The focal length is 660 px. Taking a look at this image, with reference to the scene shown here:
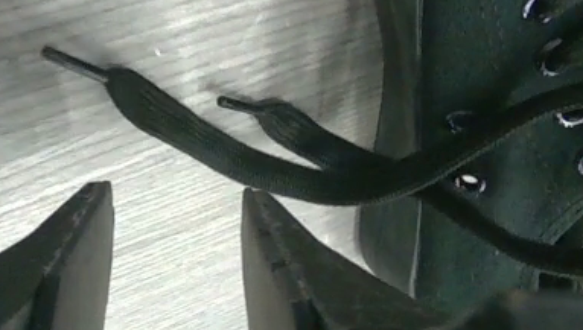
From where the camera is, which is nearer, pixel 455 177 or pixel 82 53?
pixel 82 53

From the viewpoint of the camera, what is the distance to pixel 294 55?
0.597ft

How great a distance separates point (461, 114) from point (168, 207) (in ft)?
0.276

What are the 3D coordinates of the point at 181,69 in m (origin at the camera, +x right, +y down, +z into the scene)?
(-0.028, -0.024, 0.163)

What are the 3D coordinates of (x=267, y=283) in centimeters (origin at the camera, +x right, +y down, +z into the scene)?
(-0.4, 1.8, 10.5)

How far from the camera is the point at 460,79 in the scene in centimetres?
16.1

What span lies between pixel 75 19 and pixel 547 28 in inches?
4.20

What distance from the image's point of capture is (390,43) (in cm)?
18.5

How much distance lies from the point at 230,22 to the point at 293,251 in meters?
0.079

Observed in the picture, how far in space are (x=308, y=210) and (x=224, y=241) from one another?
0.106 feet

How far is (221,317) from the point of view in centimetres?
24.2

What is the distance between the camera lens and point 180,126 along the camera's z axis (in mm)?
169

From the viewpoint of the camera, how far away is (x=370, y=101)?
212mm

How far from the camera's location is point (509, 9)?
151mm

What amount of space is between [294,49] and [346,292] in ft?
0.343

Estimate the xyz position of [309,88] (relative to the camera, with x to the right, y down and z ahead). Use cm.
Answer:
(0.5, -2.2, 19.4)

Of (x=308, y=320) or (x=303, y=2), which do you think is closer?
(x=308, y=320)

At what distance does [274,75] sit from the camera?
0.182 metres

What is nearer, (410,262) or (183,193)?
(183,193)

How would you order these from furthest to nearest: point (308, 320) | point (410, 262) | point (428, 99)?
1. point (410, 262)
2. point (428, 99)
3. point (308, 320)

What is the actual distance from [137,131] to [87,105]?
0.058 feet

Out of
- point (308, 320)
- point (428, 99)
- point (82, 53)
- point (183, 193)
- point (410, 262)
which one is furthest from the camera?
point (410, 262)

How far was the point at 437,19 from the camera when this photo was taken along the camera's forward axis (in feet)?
0.496
